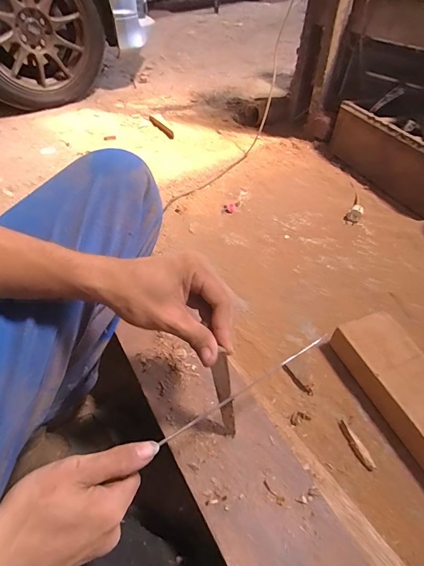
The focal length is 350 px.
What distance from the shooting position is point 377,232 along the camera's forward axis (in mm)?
921

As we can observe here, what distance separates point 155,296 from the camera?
284mm

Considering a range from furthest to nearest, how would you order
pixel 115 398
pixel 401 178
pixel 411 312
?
pixel 401 178, pixel 411 312, pixel 115 398

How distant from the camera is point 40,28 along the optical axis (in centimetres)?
154.9

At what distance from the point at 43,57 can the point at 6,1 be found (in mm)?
227

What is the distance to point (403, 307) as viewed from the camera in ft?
2.454

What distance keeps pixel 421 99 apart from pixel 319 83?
1.252 ft

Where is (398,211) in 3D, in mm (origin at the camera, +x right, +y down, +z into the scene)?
(538, -207, 1001)

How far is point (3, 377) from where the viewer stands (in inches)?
12.31

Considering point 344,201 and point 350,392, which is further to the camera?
point 344,201

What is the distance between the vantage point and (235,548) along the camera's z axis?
316 millimetres

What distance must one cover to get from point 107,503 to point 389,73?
5.210 ft

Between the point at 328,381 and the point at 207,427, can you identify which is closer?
the point at 207,427

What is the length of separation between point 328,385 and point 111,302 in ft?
1.577

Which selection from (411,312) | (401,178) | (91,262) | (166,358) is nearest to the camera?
(91,262)

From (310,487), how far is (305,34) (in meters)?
1.545

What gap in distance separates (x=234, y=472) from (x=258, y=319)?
0.393 meters

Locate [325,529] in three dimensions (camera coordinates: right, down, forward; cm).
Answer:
(10.7, 23.1, 32.6)

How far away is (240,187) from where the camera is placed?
108.3 centimetres

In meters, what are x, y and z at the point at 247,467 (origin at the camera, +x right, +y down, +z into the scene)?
(0.037, 0.192, 0.360)

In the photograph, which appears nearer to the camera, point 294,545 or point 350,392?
point 294,545

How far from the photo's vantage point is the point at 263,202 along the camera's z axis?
103.5 centimetres

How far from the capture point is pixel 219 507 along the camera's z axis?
33.7 centimetres
